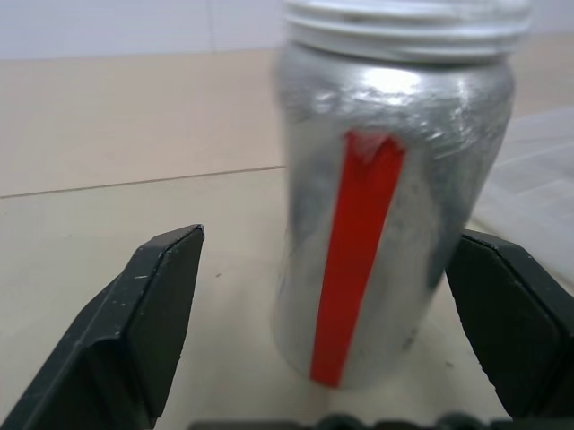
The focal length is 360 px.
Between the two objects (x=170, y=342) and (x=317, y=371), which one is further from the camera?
(x=317, y=371)

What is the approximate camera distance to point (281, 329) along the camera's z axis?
12.9 cm

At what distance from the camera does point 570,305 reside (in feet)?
0.206

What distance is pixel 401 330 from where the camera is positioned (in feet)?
0.331

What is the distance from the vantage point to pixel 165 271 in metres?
0.072

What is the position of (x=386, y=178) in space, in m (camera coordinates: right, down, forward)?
(0.016, -0.006, 0.058)

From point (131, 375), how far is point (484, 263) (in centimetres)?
7.5

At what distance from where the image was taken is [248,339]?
5.35 inches

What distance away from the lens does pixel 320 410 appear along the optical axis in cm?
11.4

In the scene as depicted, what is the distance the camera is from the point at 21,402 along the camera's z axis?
5.2 centimetres

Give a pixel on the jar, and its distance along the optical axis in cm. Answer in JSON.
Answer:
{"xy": [395, 192], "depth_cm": 6.3}

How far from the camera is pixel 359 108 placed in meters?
0.063

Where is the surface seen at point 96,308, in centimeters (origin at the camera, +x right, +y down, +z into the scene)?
(-3.4, 1.6, 6.2)

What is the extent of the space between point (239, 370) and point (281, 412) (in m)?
0.021

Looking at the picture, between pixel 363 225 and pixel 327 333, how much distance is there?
0.044 meters

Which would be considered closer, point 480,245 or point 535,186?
point 480,245

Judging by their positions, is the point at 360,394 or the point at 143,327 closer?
the point at 143,327

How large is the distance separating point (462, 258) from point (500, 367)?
0.082 feet
